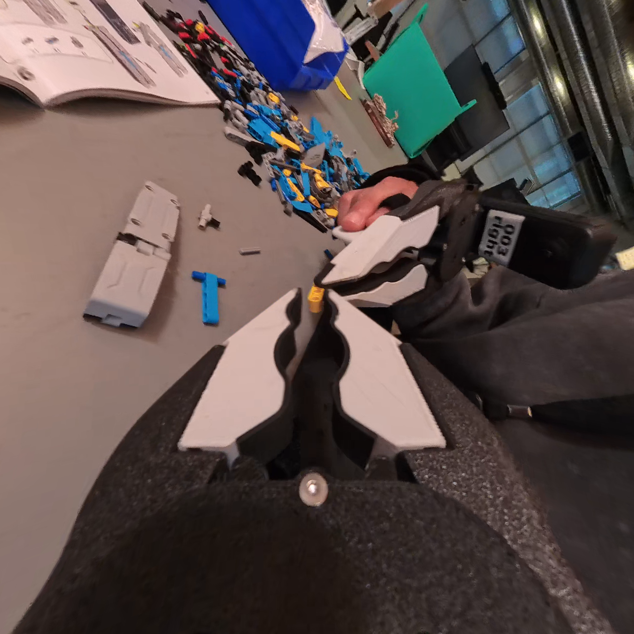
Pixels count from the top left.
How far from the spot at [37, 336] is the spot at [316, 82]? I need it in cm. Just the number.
57.7
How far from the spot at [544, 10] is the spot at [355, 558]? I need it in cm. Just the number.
685.9
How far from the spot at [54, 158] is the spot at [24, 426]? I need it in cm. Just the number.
15.0
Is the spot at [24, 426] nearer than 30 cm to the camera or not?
yes
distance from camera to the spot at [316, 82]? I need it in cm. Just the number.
48.1
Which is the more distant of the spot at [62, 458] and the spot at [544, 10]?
spot at [544, 10]
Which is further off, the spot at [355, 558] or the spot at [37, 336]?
spot at [37, 336]
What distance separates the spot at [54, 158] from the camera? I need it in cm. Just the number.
15.6
